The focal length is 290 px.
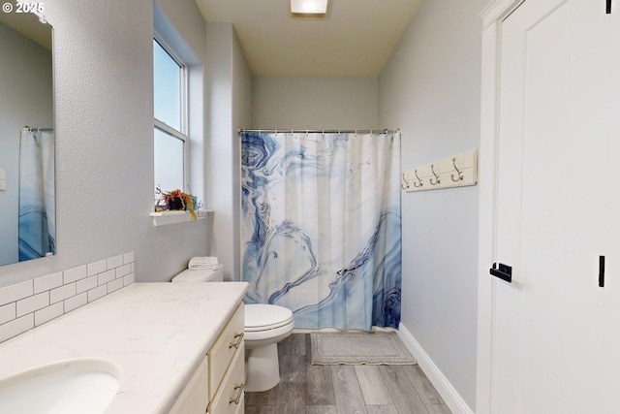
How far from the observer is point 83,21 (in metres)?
1.03

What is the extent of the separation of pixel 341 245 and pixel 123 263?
1685 mm

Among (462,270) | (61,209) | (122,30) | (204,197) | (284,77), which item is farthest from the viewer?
(284,77)

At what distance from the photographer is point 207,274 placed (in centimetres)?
181

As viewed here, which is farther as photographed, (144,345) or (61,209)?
(61,209)

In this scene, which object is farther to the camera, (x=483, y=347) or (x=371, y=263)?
(x=371, y=263)

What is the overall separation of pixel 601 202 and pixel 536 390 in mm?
695

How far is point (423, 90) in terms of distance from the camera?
202 centimetres

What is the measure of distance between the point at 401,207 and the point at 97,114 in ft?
7.05

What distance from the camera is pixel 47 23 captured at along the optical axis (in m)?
0.89

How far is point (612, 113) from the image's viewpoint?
0.77 m

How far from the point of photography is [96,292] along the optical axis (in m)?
1.08

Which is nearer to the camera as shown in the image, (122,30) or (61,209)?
(61,209)

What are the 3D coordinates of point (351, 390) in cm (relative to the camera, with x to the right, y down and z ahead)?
(26, 114, 183)

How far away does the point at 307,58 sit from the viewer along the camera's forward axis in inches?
114

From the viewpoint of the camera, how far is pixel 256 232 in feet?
8.30

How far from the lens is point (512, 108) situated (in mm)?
1149

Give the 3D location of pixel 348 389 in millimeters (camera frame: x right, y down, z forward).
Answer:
(239, 1138, 1836)

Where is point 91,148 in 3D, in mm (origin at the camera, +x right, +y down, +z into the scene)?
(-793, -211, 1067)

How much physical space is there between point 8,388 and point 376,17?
2681 mm

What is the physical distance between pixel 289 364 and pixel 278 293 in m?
0.60

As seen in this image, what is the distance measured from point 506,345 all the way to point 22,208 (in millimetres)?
1728

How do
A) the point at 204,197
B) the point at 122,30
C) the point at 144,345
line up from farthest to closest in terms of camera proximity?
the point at 204,197 > the point at 122,30 > the point at 144,345
